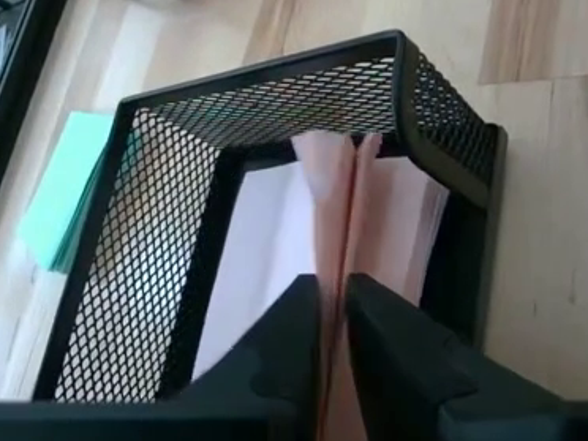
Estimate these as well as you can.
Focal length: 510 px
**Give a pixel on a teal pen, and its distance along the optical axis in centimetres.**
This photo doesn't show any teal pen.

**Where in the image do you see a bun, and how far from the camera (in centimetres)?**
I can't tell, because I don't see any bun.

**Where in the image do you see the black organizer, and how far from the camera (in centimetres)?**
(252, 218), 18 centimetres

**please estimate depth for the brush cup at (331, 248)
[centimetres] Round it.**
I don't see a brush cup.

